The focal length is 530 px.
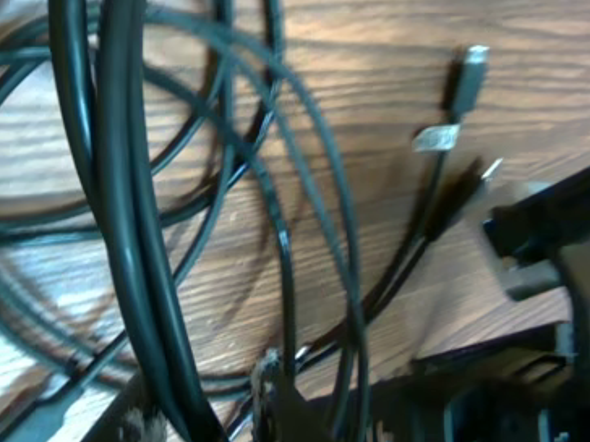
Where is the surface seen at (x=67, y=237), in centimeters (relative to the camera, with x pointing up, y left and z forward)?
(-0.5, 6.8, 14.9)

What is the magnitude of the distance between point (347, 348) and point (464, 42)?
143 mm

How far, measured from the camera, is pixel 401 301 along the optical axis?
0.275 m

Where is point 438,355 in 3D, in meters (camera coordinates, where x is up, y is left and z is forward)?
(-0.072, -0.075, 0.299)

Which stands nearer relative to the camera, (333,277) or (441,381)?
(441,381)

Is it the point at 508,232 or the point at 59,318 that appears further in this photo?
the point at 508,232

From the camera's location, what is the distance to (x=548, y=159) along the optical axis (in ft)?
1.017

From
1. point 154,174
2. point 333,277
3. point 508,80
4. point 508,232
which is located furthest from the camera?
point 508,80

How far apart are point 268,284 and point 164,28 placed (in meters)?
0.107

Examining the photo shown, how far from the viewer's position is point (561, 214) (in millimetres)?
191

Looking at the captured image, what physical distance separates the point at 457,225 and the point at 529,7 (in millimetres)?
106

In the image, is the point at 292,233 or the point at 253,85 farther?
the point at 292,233

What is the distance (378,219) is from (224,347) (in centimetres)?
8.7

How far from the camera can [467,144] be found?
0.848ft

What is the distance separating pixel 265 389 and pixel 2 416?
0.397 ft

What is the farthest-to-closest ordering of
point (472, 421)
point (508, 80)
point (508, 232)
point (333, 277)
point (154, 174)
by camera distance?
point (508, 80)
point (333, 277)
point (508, 232)
point (472, 421)
point (154, 174)

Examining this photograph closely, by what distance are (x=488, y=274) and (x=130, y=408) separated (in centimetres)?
28.1

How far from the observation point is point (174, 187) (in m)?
0.167

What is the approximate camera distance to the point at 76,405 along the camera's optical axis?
176 millimetres

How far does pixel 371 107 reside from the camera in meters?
0.210

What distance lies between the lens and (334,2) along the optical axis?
180 mm

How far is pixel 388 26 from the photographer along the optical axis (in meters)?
0.199

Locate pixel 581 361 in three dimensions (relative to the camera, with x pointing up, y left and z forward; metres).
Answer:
(-0.048, -0.095, 0.195)
